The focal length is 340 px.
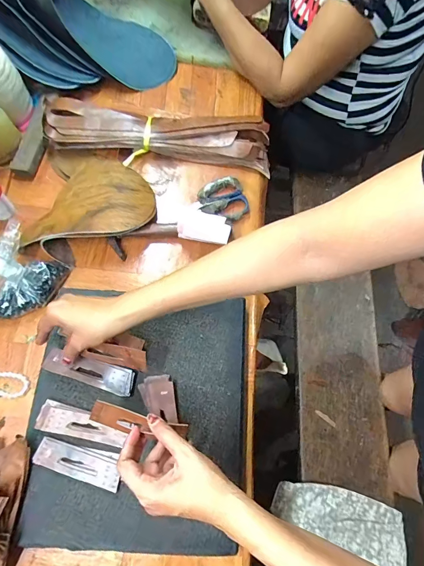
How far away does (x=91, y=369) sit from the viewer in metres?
0.480

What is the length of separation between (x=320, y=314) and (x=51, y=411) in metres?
0.620

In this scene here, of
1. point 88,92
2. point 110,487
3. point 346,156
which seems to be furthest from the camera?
point 346,156

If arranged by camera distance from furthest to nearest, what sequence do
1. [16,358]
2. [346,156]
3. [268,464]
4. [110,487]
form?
1. [268,464]
2. [346,156]
3. [16,358]
4. [110,487]

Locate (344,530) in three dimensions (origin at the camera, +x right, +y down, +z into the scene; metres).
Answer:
(0.266, 0.496, 0.686)

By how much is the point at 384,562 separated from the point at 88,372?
0.693 m

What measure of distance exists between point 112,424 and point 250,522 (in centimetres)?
18.8

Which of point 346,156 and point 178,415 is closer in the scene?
point 178,415

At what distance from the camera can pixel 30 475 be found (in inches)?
17.30

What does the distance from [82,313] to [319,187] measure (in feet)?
2.480

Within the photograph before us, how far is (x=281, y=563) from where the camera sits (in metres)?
0.306

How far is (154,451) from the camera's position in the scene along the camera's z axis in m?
0.406

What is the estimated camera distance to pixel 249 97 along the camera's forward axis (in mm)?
697

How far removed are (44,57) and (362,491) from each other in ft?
3.510

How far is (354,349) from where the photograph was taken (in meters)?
0.819

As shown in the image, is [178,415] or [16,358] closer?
[178,415]

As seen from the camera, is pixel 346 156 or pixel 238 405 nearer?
pixel 238 405

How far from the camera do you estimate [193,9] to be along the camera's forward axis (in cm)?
72.8

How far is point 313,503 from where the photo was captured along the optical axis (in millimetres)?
698

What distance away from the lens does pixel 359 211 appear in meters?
0.303

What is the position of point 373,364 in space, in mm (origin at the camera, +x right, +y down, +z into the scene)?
(384, 193, 811)

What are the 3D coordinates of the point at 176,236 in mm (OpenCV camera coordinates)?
(-61, -79, 582)

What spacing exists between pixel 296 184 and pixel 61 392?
0.767 meters
